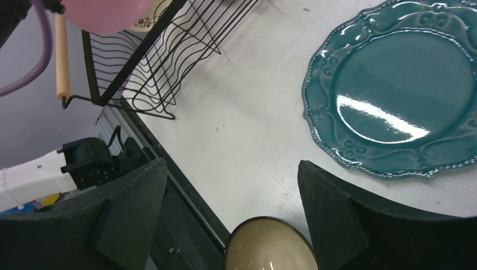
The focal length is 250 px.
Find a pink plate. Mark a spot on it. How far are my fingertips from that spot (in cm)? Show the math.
Where the fingertips would meet: pixel (231, 164), depth: about 14.9 cm
Pink plate: pixel (102, 16), depth: about 44.2 cm
Forward = object depth - fingertip depth = 44.2 - 14.9 = 29.3 cm
Right of the fingertips: about -24.3 cm
Down from the fingertips: about -23.4 cm
Straight-line distance = sqrt(forward^2 + right^2 + down^2) = sqrt(29.3^2 + (-24.3)^2 + (-23.4)^2) = 44.7 cm
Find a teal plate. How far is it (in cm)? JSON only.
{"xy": [390, 115], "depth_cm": 26.8}
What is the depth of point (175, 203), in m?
0.460
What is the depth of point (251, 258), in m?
0.309
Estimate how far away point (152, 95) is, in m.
0.570
